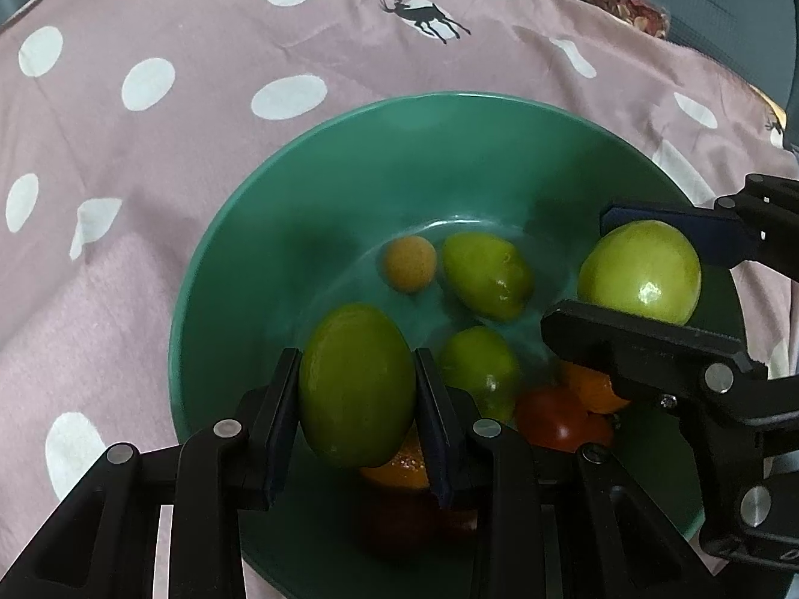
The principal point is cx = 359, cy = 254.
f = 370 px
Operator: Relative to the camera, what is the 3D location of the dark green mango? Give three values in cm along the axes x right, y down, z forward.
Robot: (-0.1, 3.1, 9.3)
